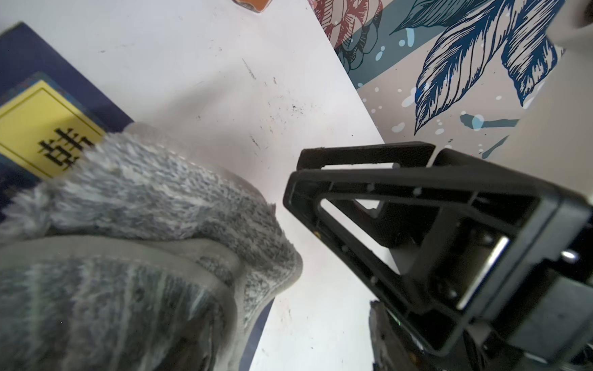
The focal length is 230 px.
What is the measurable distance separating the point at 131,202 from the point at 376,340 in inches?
4.34

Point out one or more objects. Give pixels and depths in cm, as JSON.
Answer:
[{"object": "grey cloth", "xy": [137, 194], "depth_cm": 9.2}]

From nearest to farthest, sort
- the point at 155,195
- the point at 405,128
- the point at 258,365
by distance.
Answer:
the point at 155,195
the point at 258,365
the point at 405,128

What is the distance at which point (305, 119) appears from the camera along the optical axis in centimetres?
27.7

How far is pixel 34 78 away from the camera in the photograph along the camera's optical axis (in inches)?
3.93

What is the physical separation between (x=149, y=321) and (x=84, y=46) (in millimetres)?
149

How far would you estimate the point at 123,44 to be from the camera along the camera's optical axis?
5.79 inches

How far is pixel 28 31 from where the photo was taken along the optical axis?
103mm

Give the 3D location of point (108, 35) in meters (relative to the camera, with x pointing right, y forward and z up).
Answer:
(-0.119, 0.142, 0.089)

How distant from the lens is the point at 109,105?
118 mm

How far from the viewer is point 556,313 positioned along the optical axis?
0.220 feet

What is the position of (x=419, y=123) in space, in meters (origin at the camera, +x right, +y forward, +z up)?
(0.256, 0.478, 0.122)

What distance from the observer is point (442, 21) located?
0.38 metres

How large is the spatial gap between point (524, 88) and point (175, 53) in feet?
1.69

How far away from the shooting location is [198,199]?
0.10 meters

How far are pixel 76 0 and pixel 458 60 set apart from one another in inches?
19.54

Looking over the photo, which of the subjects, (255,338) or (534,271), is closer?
(534,271)

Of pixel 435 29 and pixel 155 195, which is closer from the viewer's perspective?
pixel 155 195
